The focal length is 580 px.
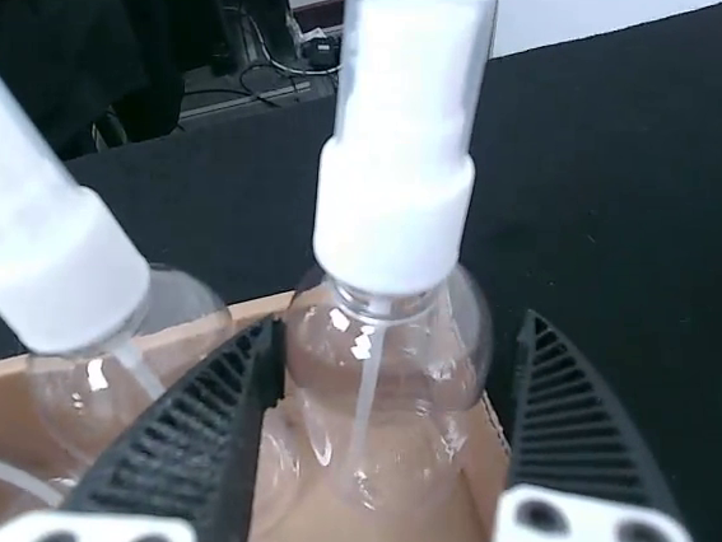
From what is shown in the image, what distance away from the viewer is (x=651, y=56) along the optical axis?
0.294 metres

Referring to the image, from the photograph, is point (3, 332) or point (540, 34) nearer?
point (3, 332)

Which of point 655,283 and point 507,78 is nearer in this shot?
point 655,283

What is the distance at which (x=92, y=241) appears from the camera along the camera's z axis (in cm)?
9.0

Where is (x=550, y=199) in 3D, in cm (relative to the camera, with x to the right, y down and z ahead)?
(8.0, -3.0, 24.7)

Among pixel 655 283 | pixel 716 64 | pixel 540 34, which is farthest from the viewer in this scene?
pixel 540 34

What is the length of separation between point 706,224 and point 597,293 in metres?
0.055

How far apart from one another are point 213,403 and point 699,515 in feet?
0.488

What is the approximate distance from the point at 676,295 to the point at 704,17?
0.614 ft

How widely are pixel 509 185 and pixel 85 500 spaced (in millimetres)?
212

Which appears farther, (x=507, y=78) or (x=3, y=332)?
(x=507, y=78)

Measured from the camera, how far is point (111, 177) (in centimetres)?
28.0

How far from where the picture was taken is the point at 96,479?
0.283 ft

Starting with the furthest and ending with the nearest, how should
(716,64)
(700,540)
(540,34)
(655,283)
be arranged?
(540,34) → (716,64) → (655,283) → (700,540)

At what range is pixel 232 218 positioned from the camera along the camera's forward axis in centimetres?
26.1

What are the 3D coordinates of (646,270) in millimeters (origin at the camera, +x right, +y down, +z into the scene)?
(107, 0, 221)

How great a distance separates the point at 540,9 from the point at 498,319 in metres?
0.744

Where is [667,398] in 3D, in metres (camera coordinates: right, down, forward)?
(0.100, 0.041, 0.192)

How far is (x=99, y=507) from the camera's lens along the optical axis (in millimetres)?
83

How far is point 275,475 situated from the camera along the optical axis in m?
0.183

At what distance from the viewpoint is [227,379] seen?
10.9 cm

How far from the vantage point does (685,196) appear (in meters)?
0.239
